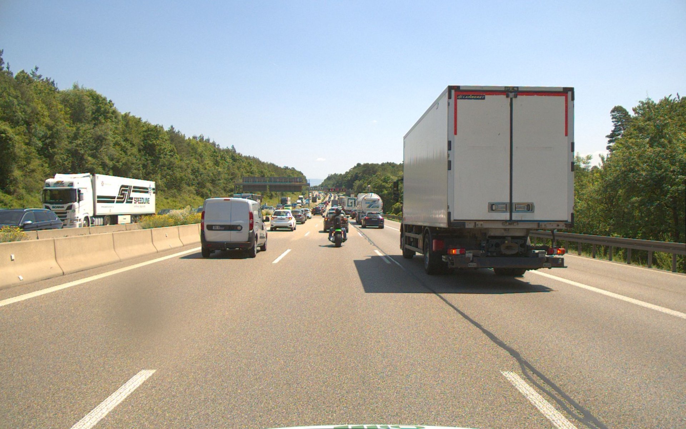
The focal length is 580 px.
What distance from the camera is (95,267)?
14.8 metres

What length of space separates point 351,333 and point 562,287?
6440 millimetres

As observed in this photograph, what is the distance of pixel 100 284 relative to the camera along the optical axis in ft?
38.8

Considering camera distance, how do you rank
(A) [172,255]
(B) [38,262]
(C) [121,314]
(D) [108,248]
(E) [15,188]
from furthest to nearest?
(E) [15,188]
(A) [172,255]
(D) [108,248]
(B) [38,262]
(C) [121,314]

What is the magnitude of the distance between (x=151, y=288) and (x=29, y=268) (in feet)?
9.27

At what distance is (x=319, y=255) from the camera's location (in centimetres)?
1990

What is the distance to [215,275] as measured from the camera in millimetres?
13717

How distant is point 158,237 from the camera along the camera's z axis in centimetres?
2076

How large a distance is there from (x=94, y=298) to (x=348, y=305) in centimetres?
438

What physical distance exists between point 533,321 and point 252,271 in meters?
8.22

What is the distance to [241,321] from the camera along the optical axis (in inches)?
314

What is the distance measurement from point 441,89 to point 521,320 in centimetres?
487

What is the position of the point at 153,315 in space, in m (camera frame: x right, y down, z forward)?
(-2.81, 1.43, 8.28)

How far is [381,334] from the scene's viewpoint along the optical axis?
724 centimetres

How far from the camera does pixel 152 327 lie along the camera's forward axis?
7573mm

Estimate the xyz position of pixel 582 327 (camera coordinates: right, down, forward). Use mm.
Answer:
(3117, 1482, 7695)

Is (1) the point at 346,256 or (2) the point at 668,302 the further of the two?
(1) the point at 346,256

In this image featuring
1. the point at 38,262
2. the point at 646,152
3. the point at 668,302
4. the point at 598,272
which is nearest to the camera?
the point at 668,302

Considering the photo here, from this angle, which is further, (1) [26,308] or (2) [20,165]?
(2) [20,165]

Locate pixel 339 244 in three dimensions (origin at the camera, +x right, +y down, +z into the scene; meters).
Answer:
(-0.38, 1.36, 24.44)

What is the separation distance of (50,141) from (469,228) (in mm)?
71135

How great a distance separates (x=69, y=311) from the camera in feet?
28.4
